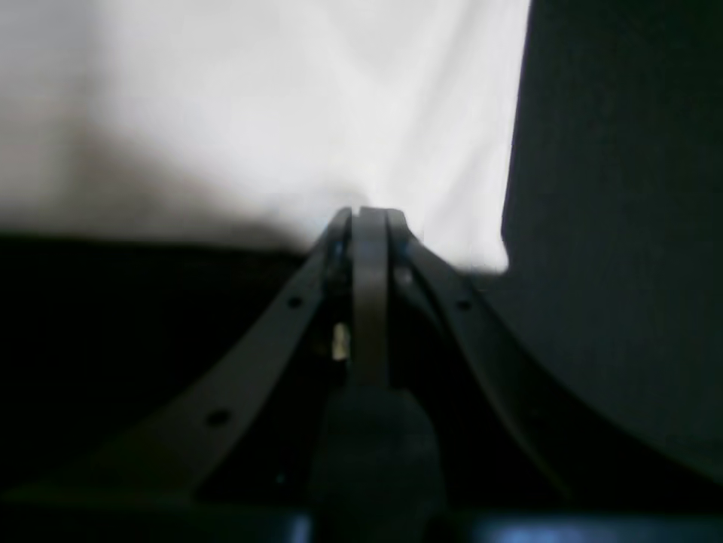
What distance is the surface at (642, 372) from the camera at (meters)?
Around 0.149 meters.
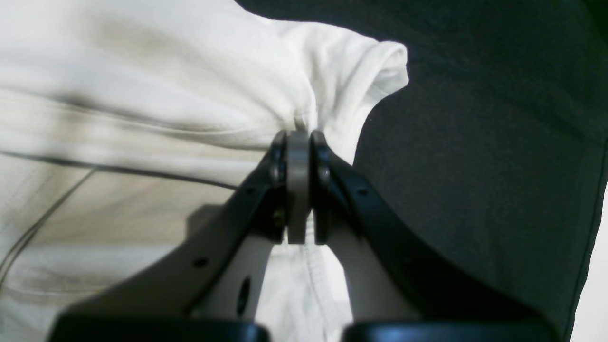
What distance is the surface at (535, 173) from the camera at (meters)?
Around 0.201 meters.
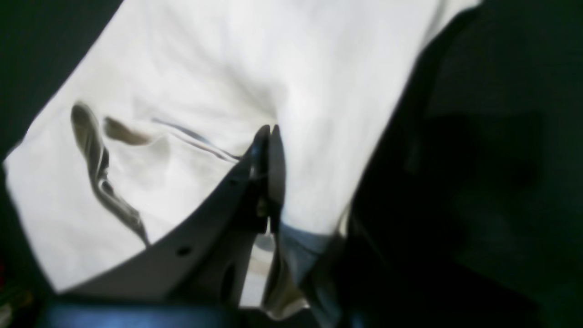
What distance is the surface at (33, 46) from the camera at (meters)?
Around 0.218 meters.
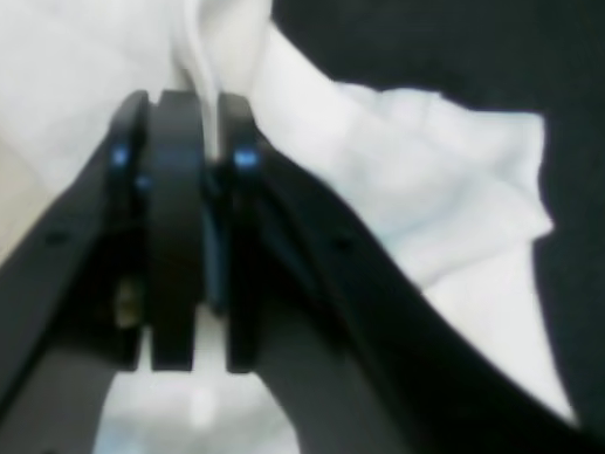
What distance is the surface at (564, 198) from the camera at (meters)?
Around 0.159 meters.
